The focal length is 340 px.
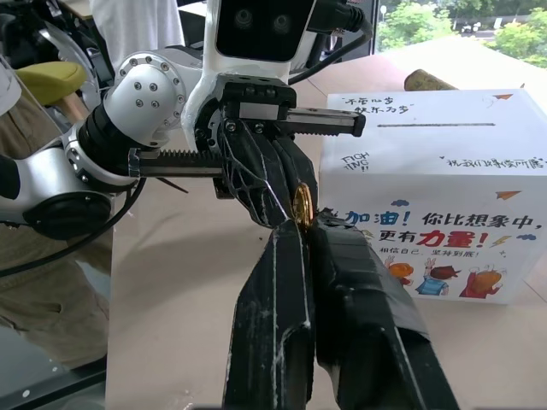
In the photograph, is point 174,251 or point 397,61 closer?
point 174,251

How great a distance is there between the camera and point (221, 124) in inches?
6.45

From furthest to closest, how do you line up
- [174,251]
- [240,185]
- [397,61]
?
1. [397,61]
2. [174,251]
3. [240,185]

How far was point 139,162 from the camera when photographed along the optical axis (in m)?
0.155

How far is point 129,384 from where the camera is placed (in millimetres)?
290

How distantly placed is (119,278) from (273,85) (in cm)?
30.8

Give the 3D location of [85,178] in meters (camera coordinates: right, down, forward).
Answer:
(-0.149, -0.019, 0.271)

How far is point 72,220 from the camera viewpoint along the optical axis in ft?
0.914

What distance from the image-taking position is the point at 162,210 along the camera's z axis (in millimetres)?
452

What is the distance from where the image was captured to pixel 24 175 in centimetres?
26.5

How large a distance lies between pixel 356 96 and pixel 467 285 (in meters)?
0.197

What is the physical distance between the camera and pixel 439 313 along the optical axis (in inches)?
12.16

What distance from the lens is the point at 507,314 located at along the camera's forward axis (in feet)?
0.992

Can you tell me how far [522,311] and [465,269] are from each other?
0.079 meters

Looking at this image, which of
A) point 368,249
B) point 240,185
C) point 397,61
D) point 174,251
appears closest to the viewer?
point 368,249

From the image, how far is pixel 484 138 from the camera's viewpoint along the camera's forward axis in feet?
0.816

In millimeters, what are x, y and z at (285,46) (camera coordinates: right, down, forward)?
(8, -76, 163)

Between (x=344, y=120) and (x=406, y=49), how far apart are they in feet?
2.466

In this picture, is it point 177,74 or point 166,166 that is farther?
point 177,74

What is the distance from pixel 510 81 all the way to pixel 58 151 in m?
0.728

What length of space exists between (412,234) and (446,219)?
2.8 centimetres

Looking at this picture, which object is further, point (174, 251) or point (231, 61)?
point (174, 251)

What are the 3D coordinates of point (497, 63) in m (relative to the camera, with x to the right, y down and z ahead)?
(0.464, -0.282, 0.673)
